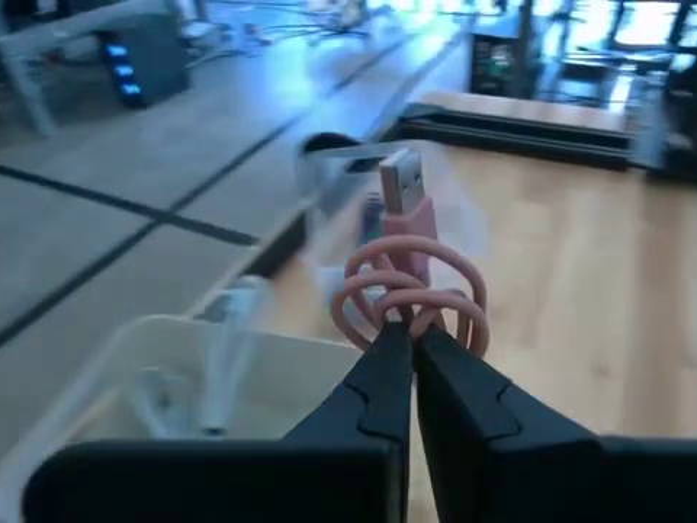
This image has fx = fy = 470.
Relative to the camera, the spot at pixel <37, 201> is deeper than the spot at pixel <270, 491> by 246 centimeters.
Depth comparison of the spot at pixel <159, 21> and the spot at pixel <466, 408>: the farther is the spot at pixel <159, 21>.
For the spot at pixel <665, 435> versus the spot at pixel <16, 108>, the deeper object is the spot at pixel <16, 108>.
